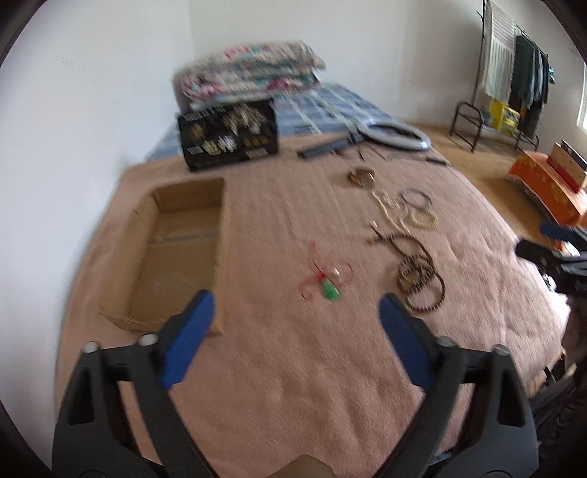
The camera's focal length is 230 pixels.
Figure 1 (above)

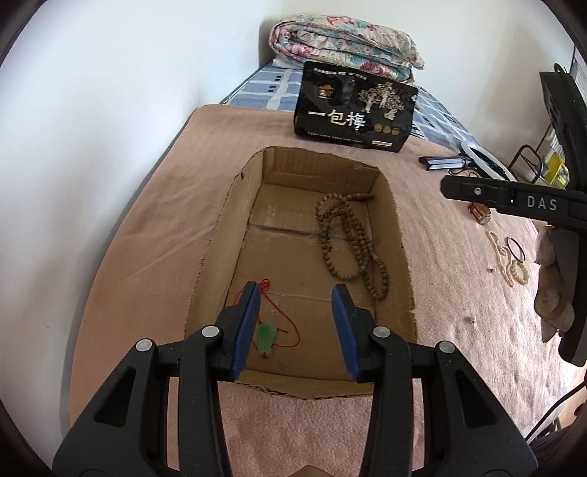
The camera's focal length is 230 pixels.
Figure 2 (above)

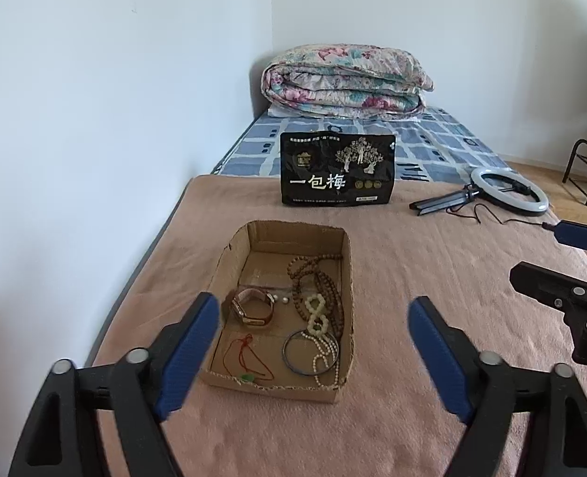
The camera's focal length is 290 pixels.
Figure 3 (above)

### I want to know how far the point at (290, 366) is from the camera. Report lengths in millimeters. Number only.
323

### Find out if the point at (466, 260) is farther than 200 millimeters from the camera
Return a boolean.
True

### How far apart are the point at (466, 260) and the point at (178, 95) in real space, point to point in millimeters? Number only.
682

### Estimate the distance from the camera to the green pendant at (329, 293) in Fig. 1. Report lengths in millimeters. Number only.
289

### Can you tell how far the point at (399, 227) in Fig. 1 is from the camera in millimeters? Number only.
362

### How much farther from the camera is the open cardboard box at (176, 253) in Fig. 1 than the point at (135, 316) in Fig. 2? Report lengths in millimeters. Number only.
147

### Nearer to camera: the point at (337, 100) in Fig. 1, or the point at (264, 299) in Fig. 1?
point at (264, 299) in Fig. 1

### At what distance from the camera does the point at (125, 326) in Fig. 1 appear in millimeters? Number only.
227

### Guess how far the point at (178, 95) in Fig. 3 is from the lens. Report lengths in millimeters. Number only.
554

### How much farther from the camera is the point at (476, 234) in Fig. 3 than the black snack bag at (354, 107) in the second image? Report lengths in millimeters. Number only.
149

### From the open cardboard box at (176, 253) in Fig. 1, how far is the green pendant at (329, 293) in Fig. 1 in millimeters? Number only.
245

